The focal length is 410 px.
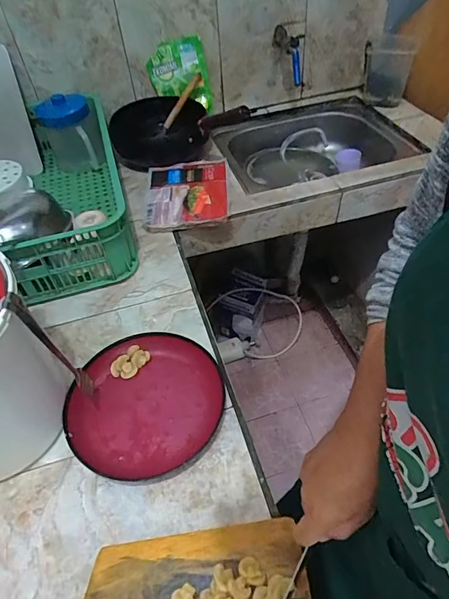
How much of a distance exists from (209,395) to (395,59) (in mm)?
1154

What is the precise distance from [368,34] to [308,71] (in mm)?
205

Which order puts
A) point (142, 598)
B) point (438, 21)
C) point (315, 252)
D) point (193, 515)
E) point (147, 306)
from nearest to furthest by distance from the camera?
point (142, 598) < point (193, 515) < point (147, 306) < point (438, 21) < point (315, 252)

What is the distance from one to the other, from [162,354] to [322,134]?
0.979 metres

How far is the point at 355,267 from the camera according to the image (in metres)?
1.722

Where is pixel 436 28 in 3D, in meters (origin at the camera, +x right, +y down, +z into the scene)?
(0.576, -0.737, 1.110)

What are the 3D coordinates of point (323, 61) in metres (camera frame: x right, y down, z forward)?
(0.310, -0.741, 1.272)

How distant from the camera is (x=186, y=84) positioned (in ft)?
3.747

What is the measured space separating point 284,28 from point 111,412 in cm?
114.2

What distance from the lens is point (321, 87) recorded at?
1.315 m

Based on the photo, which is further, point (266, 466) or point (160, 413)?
point (266, 466)

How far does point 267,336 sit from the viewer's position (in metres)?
1.641

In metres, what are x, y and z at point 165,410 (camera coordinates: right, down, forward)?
(-0.085, 0.161, 0.593)

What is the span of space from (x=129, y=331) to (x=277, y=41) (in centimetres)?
99.1

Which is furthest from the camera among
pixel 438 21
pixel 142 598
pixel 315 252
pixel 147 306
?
pixel 315 252

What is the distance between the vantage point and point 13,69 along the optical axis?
0.950 metres

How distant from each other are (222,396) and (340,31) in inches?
46.96

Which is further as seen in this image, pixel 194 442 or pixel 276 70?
pixel 276 70

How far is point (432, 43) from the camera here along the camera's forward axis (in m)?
1.120

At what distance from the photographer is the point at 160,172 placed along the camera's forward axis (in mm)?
997

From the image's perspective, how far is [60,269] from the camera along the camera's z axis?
0.724m

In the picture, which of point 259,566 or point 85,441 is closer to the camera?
point 259,566

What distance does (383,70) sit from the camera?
120.3cm
